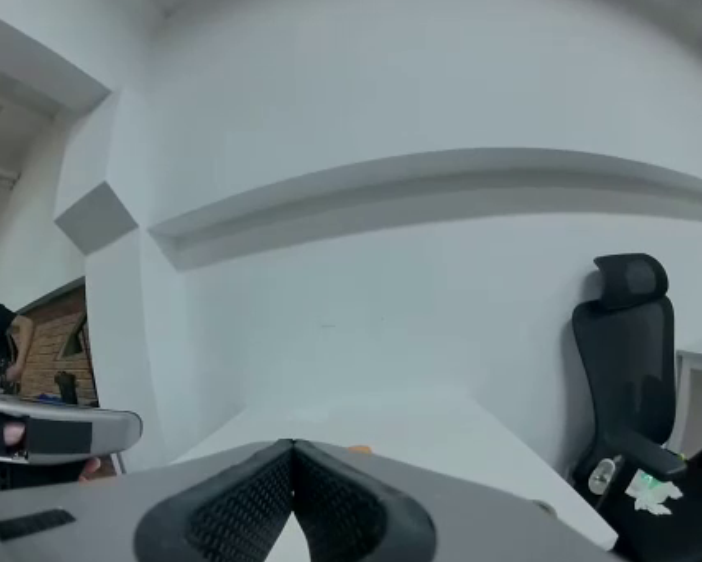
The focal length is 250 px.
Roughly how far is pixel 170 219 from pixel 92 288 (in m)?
0.498

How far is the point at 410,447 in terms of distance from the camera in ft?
1.594

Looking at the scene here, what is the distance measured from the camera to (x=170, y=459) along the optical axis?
1.940 ft

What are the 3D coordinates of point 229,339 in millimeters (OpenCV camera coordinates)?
(-447, 212, 825)

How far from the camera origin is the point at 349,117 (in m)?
0.719

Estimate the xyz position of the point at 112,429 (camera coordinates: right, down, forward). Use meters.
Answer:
(-0.148, 0.092, 0.095)

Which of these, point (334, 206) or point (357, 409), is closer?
point (357, 409)

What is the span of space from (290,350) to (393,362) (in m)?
0.348

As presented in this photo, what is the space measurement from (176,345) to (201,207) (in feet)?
1.735

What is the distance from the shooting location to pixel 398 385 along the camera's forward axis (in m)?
0.763

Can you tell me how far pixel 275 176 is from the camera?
0.711m

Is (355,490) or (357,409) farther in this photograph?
(357,409)

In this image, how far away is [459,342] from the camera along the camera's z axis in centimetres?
76.8

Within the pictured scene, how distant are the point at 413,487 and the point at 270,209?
0.927m

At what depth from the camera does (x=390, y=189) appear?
2.771 ft

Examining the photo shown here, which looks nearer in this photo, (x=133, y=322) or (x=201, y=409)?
(x=133, y=322)

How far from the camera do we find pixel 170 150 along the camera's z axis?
0.762 metres
